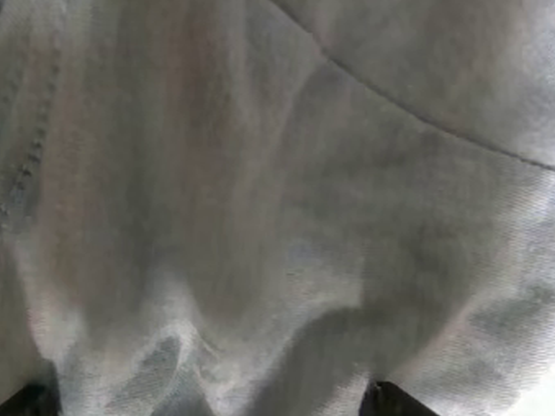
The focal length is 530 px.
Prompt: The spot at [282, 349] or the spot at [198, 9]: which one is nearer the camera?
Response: The spot at [198, 9].

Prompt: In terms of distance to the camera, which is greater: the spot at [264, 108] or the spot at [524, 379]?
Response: The spot at [524, 379].

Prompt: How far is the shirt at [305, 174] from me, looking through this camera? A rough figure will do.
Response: 91 mm.

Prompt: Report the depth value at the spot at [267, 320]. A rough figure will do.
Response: 97 mm.

